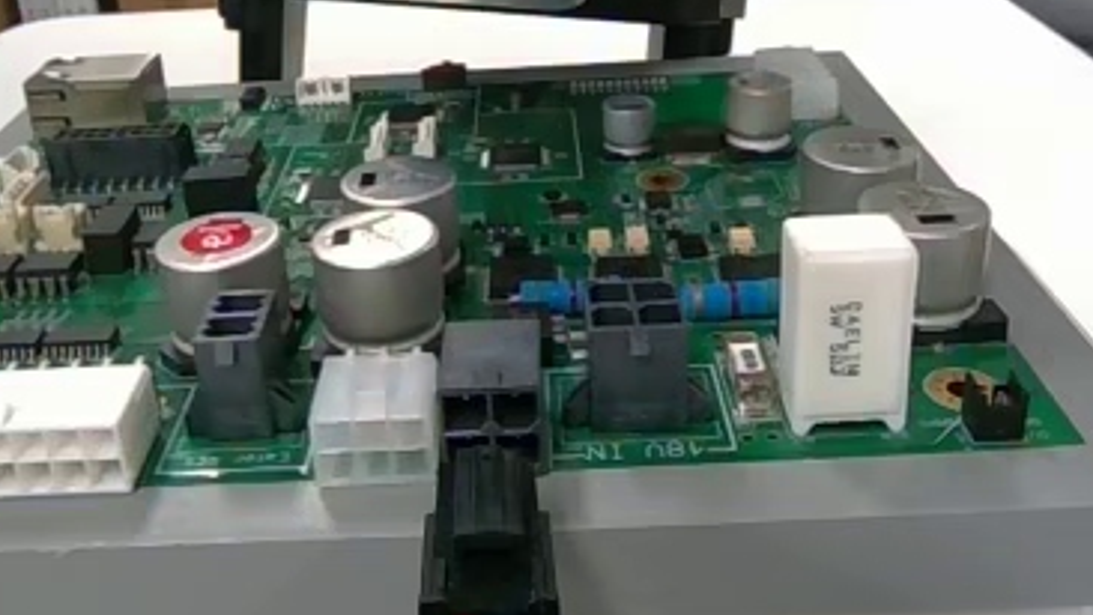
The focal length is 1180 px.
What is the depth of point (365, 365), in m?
0.148
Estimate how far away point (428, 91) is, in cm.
28.2
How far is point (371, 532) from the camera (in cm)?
13.2
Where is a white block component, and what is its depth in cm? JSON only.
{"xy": [843, 335], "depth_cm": 14.0}
